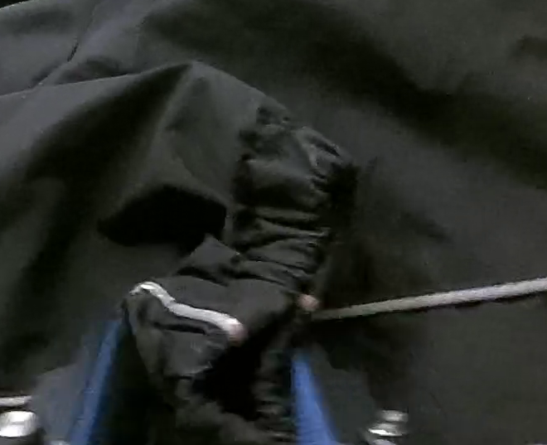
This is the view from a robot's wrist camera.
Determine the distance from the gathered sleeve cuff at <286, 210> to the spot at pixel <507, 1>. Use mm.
Around 88mm.

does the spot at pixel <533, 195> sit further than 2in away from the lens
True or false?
True

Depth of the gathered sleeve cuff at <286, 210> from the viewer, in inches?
Somewhere near 4.4in.

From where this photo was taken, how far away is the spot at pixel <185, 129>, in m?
Its depth is about 0.125m.

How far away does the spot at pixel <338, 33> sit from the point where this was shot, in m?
Approximately 0.139m.

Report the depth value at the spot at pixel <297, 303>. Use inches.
Somewhere near 4.2in.

